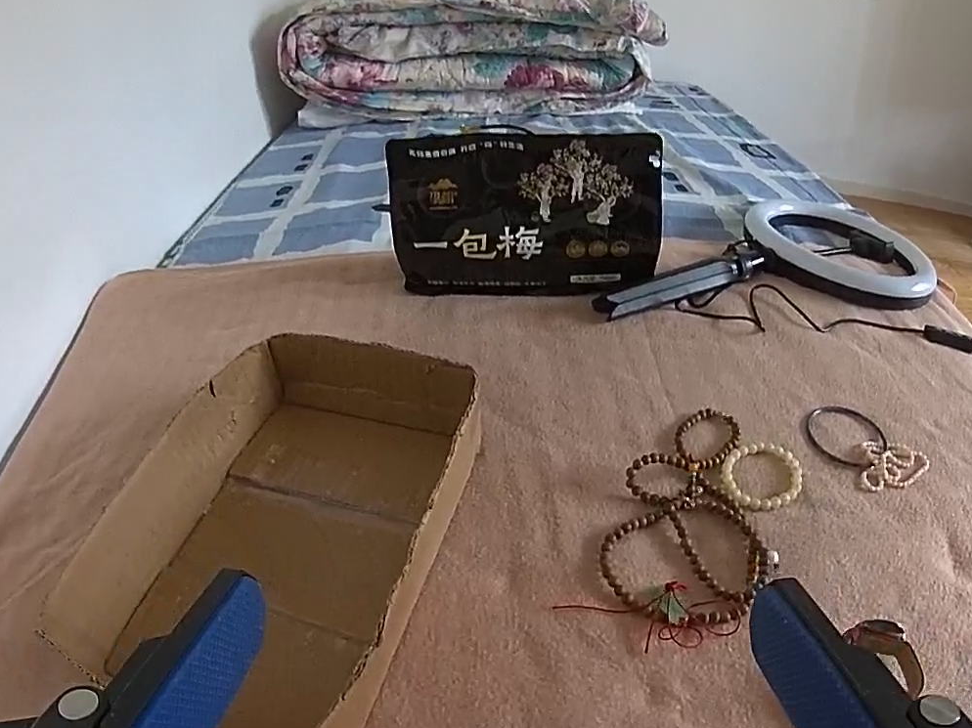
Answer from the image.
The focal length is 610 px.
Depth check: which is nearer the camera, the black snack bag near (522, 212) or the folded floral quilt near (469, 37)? the black snack bag
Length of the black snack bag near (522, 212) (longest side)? around 23.9 cm
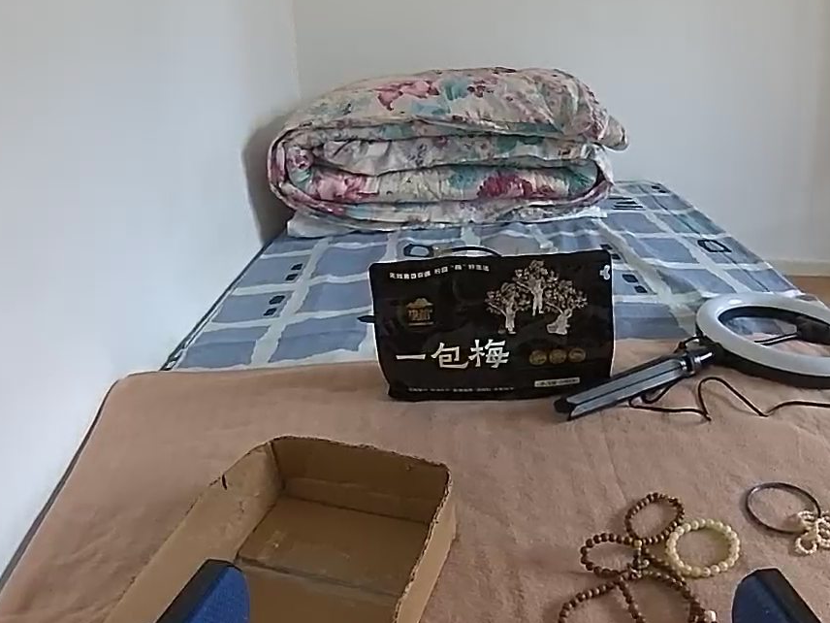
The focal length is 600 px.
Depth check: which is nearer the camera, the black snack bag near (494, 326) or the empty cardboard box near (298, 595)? the empty cardboard box
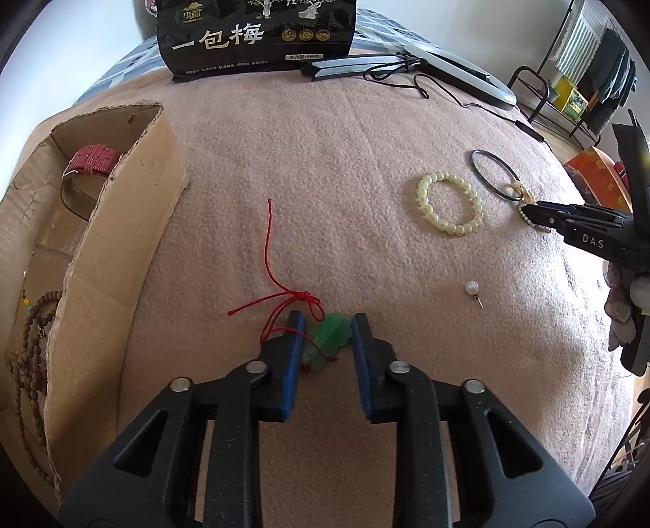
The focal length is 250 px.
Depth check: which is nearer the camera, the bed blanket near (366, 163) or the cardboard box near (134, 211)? the cardboard box
